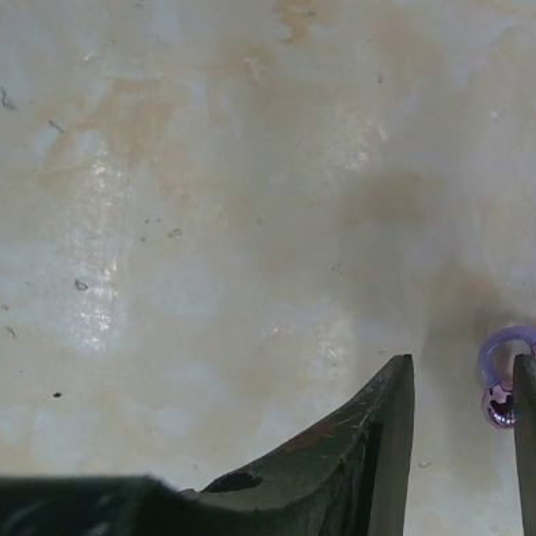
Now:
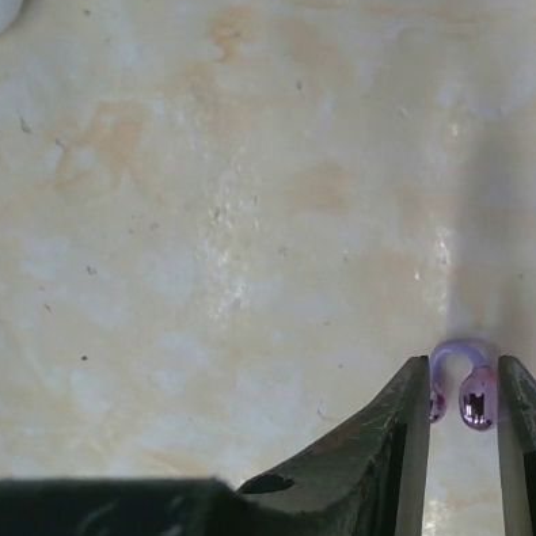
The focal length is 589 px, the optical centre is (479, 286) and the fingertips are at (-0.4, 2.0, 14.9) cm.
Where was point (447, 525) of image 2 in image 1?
out of view
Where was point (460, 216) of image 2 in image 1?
out of view
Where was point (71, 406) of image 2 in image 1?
[29, 455]
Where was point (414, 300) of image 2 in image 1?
[487, 326]
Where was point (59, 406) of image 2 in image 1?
[10, 455]
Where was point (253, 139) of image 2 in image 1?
[315, 136]
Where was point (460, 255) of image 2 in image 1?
out of view
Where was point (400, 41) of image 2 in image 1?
[503, 40]
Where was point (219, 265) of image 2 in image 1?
[254, 282]
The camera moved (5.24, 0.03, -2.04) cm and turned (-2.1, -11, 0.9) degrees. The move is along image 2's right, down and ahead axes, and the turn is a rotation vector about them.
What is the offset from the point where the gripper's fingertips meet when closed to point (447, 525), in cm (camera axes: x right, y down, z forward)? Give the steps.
Same point in image 1: out of view, so can't triangulate
Estimated depth: about 20.2 cm
Right of the camera = (x - centre x) * depth / focal length = (447 - 479) * 20.2 / 589 = -1.1 cm
Down from the camera = (y - centre y) * depth / focal length = (525 - 286) * 20.2 / 589 = 8.2 cm
From the fingertips = (right, down, depth) - fingertips = (-1.1, 8.2, 20.2) - (-0.4, 2.0, 14.9) = (-0.7, 6.2, 5.3) cm
Is that point where the fingertips would close? no
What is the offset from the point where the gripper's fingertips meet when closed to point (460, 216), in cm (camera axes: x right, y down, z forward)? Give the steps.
Same point in image 1: out of view, so can't triangulate
Estimated depth: about 16.9 cm
Right of the camera = (x - centre x) * depth / focal length = (460 - 479) * 16.9 / 589 = -0.5 cm
Down from the camera = (y - centre y) * depth / focal length = (216 - 286) * 16.9 / 589 = -2.0 cm
From the fingertips = (right, down, depth) - fingertips = (-0.5, -2.0, 16.9) - (-0.4, 2.0, 14.9) = (-0.1, -4.0, 2.0) cm
Is that point where the fingertips would close? no
